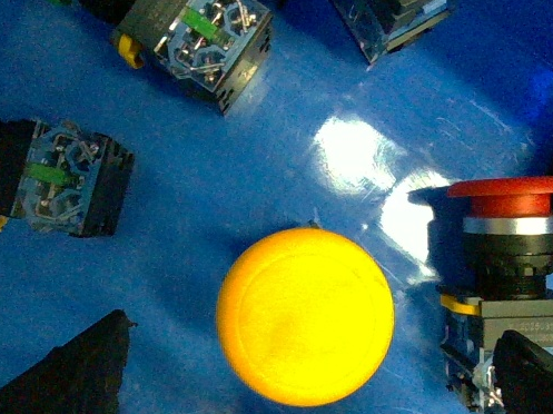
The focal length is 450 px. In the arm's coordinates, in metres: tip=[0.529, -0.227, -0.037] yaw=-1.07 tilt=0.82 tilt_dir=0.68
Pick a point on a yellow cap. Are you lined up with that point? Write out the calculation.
Yellow cap: pixel (304, 314)
Where the gripper would land, going straight down: (308, 329)
Error right in the picture ≈ 0.001 m
Error up in the picture ≈ 0.002 m
Picture right, in the arm's axes = (cos(yaw), sin(yaw)) = (cos(-1.07), sin(-1.07)) = (0.480, -0.877)
Picture up, in the arm's axes = (-sin(yaw), cos(yaw)) = (0.877, 0.480)
Move = error right × picture right + error up × picture up = 0.001 × (0.480, -0.877) + 0.002 × (0.877, 0.480) = (0.002, 0.000) m
New position = tip + move = (0.529, -0.227) + (0.002, 0.000) = (0.531, -0.227) m
Distance to move = √(0.002² + 0.000²) = 0.002 m
Lined up (within 0.02 m)? 0.002 < 0.02, so yes
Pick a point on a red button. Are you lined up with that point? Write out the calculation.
Red button: pixel (512, 200)
Where the gripper would land, going straight down: (308, 329)
Error right in the picture ≈ 0.060 m
Error up in the picture ≈ 0.040 m
Picture right, in the arm's axes = (cos(yaw), sin(yaw)) = (cos(-1.07), sin(-1.07)) = (0.480, -0.877)
Picture up, in the arm's axes = (-sin(yaw), cos(yaw)) = (0.877, 0.480)
Move = error right × picture right + error up × picture up = 0.060 × (0.480, -0.877) + 0.040 × (0.877, 0.480) = (0.064, -0.033) m
New position = tip + move = (0.529, -0.227) + (0.064, -0.033) = (0.593, -0.260) m
Distance to move = √(0.064² + (-0.033)²) = 0.072 m
Lined up (within 0.02 m)? 0.072 ≥ 0.02, so no
